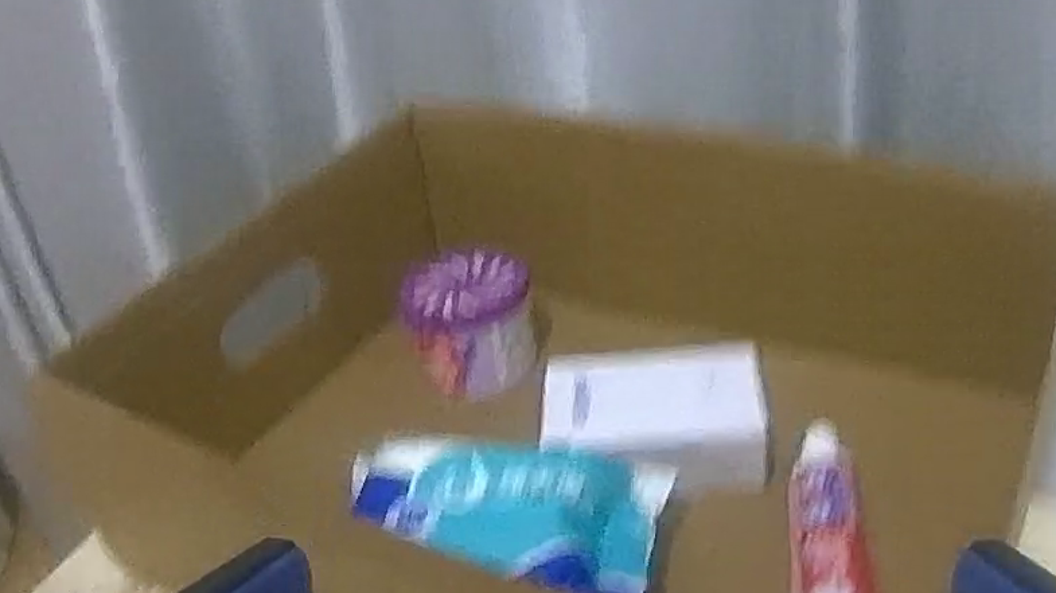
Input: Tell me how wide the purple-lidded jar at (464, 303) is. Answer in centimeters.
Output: ~6.7 centimeters
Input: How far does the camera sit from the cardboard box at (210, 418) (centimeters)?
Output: ~49.7 centimeters
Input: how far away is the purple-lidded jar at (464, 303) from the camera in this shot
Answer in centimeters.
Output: ~53.2 centimeters
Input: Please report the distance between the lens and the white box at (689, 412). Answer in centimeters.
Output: ~46.6 centimeters
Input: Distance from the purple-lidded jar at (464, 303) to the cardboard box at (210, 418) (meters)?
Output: ~0.150 meters
